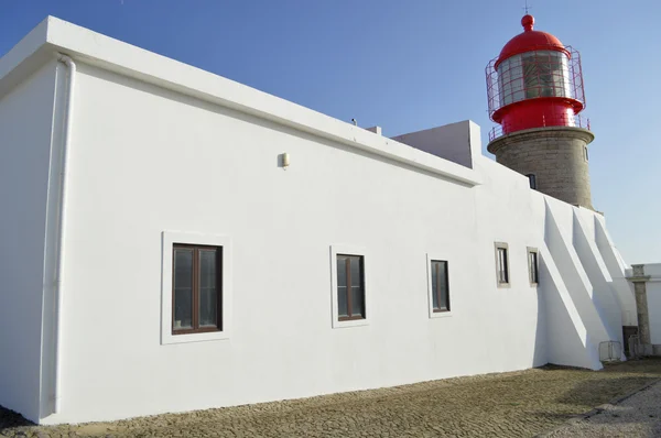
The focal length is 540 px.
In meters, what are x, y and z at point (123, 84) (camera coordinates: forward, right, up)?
(5.68, -2.18, 1.43)

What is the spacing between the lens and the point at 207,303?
247 inches

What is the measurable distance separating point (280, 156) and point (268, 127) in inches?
17.1

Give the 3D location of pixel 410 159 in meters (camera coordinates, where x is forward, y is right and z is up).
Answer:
(9.90, 1.47, 1.11)

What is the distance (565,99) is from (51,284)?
19.0 metres

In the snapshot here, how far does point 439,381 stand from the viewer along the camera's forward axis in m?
9.93

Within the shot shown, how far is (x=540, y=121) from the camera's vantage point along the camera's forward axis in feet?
64.0

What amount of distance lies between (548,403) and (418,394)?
6.28ft

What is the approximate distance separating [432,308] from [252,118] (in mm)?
5242

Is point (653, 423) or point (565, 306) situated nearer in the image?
point (653, 423)

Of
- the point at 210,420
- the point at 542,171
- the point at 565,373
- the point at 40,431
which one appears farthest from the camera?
the point at 542,171

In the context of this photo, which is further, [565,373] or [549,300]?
[549,300]

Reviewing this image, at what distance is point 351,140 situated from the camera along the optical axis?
8523 mm

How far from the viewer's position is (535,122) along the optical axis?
64.1ft

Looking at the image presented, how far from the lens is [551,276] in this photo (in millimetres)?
14641

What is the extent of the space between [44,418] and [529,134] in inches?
718

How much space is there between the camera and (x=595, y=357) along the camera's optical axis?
44.9 ft

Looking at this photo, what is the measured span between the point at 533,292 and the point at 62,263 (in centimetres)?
1216

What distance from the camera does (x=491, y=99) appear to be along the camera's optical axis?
69.2ft

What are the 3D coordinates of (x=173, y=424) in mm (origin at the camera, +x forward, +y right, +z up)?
(5410, -1580, -2067)

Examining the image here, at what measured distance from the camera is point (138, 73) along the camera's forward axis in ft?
18.7

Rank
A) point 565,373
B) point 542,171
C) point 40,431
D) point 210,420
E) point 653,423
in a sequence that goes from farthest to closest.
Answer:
point 542,171, point 565,373, point 653,423, point 210,420, point 40,431
